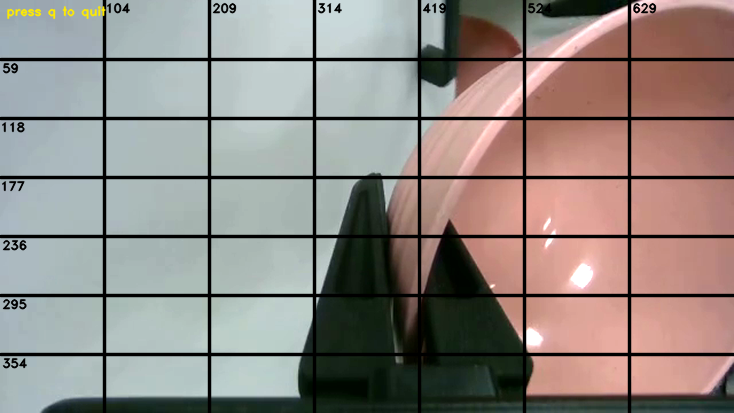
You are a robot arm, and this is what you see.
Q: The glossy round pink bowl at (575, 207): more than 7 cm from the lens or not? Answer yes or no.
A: yes
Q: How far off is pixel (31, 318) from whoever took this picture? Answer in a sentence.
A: The distance between the lens and pixel (31, 318) is 14.3 cm.
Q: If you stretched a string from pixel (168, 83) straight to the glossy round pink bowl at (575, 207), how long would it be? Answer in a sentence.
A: Pixel (168, 83) and the glossy round pink bowl at (575, 207) are 16.5 cm apart.
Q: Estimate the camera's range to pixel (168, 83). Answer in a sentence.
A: Looking through the camera, pixel (168, 83) is about 13.4 cm away.
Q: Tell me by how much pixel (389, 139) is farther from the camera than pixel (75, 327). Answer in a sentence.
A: Subtracting the depth of pixel (75, 327) from that of pixel (389, 139) gives 10.7 cm.
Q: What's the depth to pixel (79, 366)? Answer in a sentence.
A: The depth of pixel (79, 366) is 17.1 cm.
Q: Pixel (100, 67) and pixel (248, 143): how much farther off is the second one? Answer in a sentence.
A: Relative to the camera, pixel (248, 143) is deeper than pixel (100, 67) by 5.9 cm.
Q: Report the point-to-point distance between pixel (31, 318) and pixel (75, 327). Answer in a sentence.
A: The segment joining pixel (31, 318) and pixel (75, 327) has a length of 1.9 cm.
